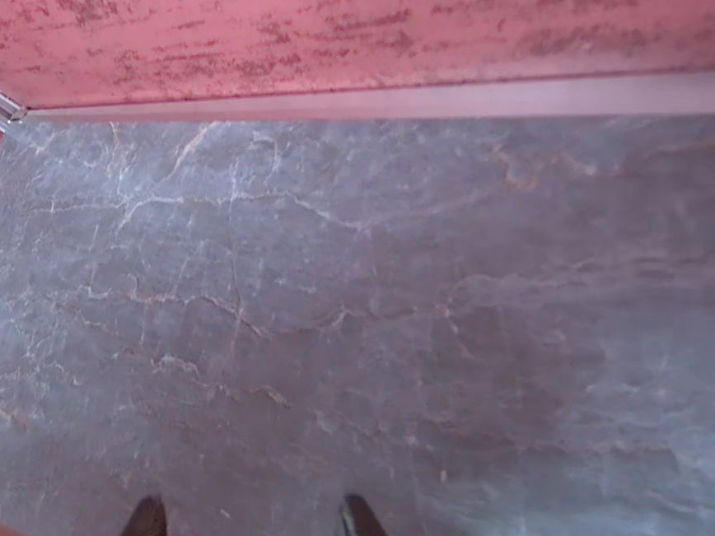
Operator: Give me the range from the camera to the spot at pixel (40, 472).
Robot: Roughly 36.0 cm.
Operator: Between the spot at pixel (543, 473) and the spot at pixel (481, 95), which is at greater depth?
Robot: The spot at pixel (481, 95) is the more distant one.
Operator: How far away does the spot at pixel (130, 401) sit from the point where this was shot?
Robot: I'd say 34.0 cm.
